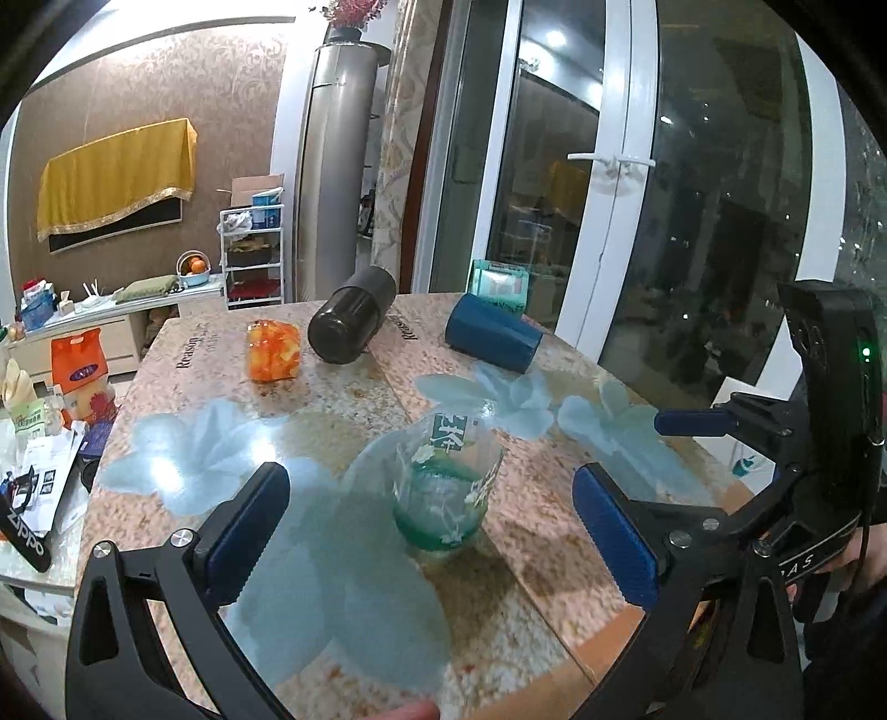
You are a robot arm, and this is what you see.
Does the blue cup measure more than 100 mm in width? Answer: No
Getting the black tumbler to the blue cup means moving it which way on screen, right or left? Answer: right
From the camera's view, to reach the teal box at 500,283, which way must the black tumbler travel horizontally? Answer: right
Is the black tumbler less than 150 mm wide from edge to edge? Answer: Yes
